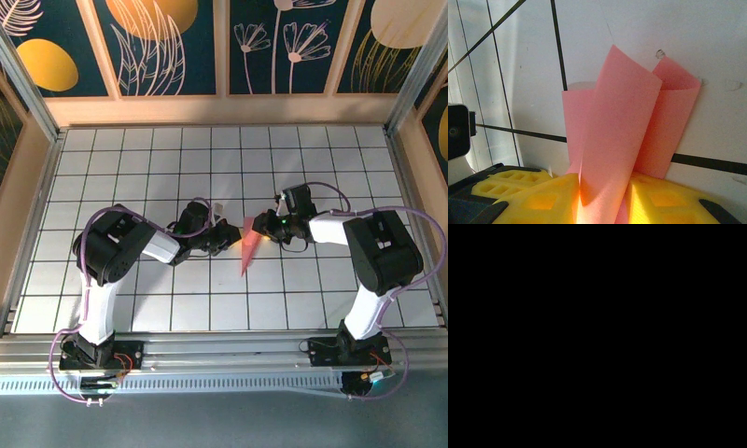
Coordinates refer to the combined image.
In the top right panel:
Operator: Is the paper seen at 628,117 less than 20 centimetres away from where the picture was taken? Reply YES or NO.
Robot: YES
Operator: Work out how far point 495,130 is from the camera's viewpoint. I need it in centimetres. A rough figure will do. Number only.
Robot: 23
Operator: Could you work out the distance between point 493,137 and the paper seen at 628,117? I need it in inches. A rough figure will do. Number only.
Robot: 8
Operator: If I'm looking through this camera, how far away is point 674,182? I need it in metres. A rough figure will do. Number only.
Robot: 0.08
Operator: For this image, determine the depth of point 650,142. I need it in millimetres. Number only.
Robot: 78
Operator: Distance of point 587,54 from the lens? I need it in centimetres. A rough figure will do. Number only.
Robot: 10
